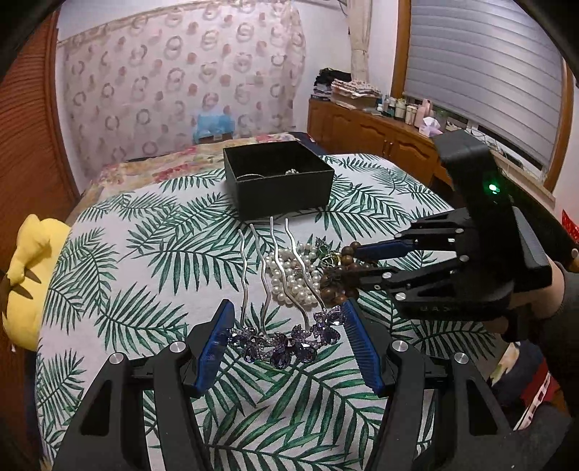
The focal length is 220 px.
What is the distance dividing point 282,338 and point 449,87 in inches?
76.73

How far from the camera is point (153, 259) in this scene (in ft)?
0.730

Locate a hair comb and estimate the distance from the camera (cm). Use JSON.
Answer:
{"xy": [282, 290], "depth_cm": 20.5}

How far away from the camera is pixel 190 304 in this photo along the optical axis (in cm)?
18.8

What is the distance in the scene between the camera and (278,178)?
25.2 cm

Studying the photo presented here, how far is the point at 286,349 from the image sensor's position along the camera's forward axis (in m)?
0.109

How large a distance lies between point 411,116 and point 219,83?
5.416 feet

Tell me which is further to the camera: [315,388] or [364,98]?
[364,98]

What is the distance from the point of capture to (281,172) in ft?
1.226

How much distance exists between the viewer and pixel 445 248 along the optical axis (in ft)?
0.550

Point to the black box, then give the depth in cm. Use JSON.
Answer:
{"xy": [279, 181], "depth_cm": 25.4}

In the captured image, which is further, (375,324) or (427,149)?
(427,149)

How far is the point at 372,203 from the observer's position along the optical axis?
0.328 metres

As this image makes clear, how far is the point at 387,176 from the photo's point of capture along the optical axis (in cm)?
40.9

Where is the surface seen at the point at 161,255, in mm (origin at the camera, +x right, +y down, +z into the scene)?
(-148, 10, 228)

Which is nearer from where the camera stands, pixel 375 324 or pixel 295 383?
pixel 375 324

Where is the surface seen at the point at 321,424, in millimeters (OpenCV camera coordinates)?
(23, 128, 122)

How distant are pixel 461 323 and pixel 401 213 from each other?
0.193 meters

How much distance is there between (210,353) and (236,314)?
112 millimetres
